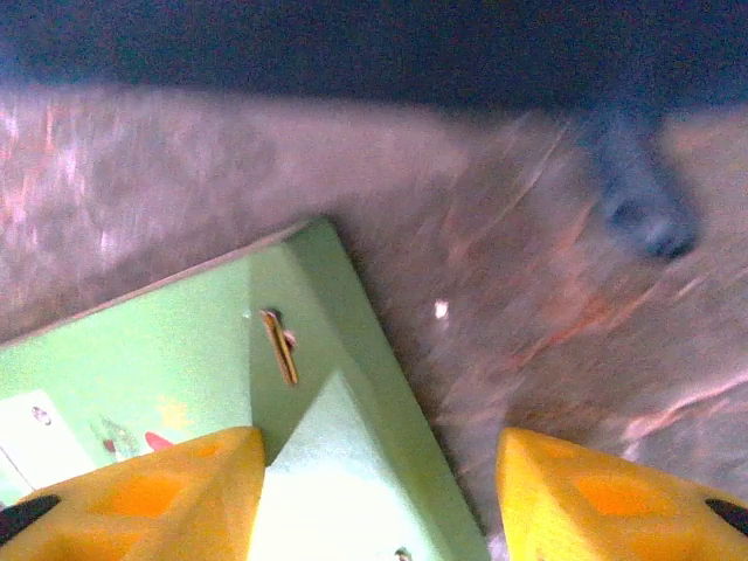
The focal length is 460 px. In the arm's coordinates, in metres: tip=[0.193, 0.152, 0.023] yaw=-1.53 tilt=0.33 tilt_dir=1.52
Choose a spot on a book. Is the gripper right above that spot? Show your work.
Book: at (177, 364)
Spot straight below the gripper: (380, 448)
Offset right in the image ≈ -0.041 m
Offset up in the image ≈ 0.016 m
Image right, in the arm's axes = (cos(yaw), sin(yaw)) = (cos(-1.53), sin(-1.53)) = (0.041, -0.999)
Image up, in the arm's axes = (-sin(yaw), cos(yaw)) = (0.999, 0.041)
Move = offset right · image right + offset up · image up = -0.041 · (0.041, -0.999) + 0.016 · (0.999, 0.041) = (0.014, 0.042) m
Goal = tip + move = (0.193, 0.152) + (0.014, 0.042) = (0.207, 0.194) m
Distance to move = √(0.014² + 0.042²) = 0.044 m
Lined up (within 0.02 m)? 0.044 ≥ 0.02, so no
